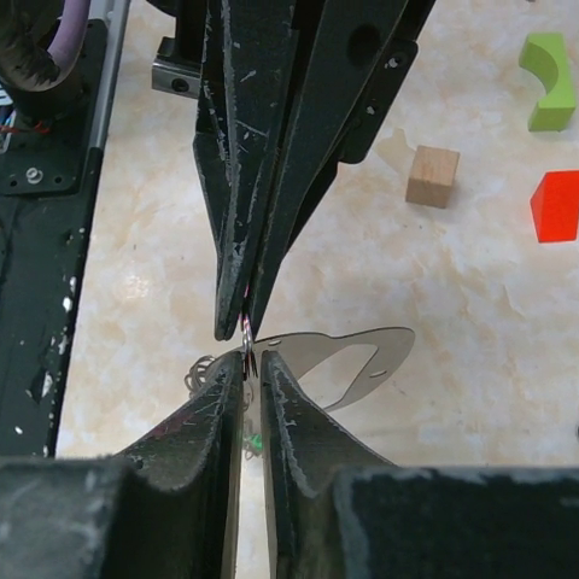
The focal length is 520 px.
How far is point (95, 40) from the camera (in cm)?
49.5
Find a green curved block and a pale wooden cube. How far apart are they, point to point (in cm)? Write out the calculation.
Green curved block: pixel (545, 57), depth ≈ 39.9 cm
Pale wooden cube: pixel (434, 163), depth ≈ 36.4 cm
Offset across the image ≈ 13.4 cm
Depth offset = 39.9 - 36.4 = 3.5 cm
Total distance = sqrt(offset across the image^2 + depth offset^2) = sqrt(13.4^2 + 3.5^2) = 13.8 cm
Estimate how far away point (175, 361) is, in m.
0.365
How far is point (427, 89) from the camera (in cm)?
42.8
